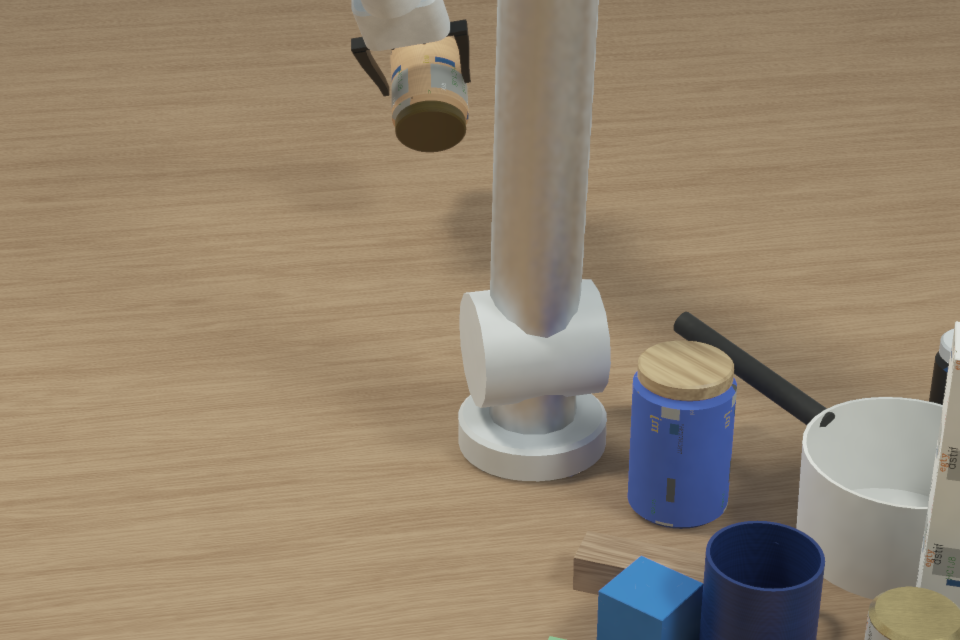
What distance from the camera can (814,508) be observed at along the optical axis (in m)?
1.370

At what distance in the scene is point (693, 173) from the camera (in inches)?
83.60

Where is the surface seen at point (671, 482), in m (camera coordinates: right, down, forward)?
(0.162, 0.137, 1.418)

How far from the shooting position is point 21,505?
1481 millimetres

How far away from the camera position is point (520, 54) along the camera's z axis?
132.3 centimetres

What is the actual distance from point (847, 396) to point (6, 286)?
915mm

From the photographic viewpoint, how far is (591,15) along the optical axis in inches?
51.89

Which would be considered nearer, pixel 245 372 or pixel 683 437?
pixel 683 437

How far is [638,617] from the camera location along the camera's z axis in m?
1.260

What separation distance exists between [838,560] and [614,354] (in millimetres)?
416

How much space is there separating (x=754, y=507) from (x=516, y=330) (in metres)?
0.261

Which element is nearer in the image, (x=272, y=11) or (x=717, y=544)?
(x=717, y=544)

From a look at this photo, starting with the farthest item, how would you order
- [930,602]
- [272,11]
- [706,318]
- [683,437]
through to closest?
1. [272,11]
2. [706,318]
3. [683,437]
4. [930,602]

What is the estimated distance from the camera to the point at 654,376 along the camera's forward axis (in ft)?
4.564

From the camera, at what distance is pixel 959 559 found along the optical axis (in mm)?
1210

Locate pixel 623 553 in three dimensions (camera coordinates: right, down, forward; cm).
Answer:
(11.6, 18.9, 136.1)

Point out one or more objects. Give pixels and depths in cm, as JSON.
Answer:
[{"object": "jar", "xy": [681, 434], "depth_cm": 139.4}]

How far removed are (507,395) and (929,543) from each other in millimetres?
414
